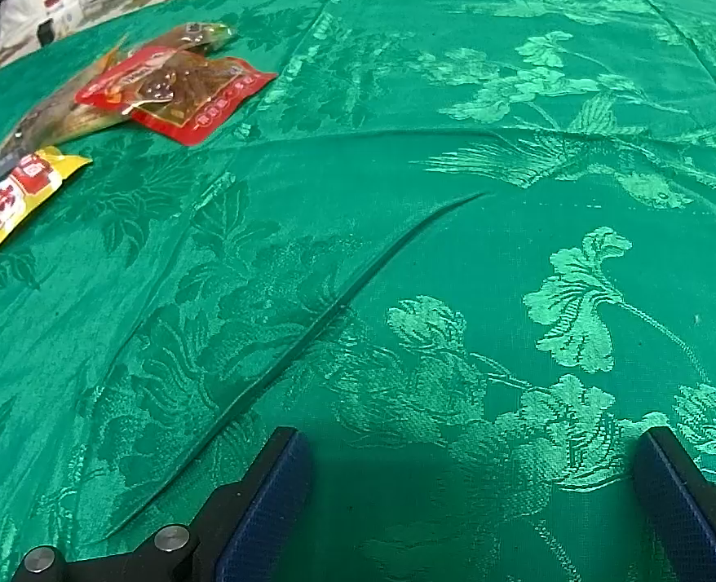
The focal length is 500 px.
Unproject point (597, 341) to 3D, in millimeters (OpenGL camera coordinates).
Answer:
(64, -14, -125)

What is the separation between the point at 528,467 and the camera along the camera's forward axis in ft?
0.356

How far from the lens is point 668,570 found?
8.4cm

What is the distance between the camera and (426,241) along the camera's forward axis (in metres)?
0.161

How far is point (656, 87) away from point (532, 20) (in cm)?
10.6

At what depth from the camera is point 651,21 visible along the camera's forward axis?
26.2cm

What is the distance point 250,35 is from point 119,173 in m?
0.160

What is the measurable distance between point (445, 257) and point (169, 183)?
13.6cm

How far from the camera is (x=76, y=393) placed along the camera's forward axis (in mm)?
151

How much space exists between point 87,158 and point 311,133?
13.8 centimetres

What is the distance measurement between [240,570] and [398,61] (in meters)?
0.249

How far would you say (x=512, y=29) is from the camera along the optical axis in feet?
0.873

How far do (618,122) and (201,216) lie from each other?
178 mm

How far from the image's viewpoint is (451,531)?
0.340 feet

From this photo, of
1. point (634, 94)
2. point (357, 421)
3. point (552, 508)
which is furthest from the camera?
point (634, 94)

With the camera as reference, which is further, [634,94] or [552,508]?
[634,94]

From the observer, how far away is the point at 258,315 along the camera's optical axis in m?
0.155

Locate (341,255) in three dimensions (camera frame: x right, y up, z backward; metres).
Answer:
(-0.006, 0.011, -0.164)

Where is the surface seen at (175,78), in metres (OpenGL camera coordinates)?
(-0.110, 0.119, -0.259)

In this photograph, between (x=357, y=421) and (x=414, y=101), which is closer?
(x=357, y=421)

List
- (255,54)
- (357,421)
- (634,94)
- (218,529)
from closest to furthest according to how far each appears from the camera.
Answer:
(218,529) → (357,421) → (634,94) → (255,54)

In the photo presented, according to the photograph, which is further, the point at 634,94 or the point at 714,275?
the point at 634,94

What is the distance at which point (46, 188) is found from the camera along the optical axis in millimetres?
231
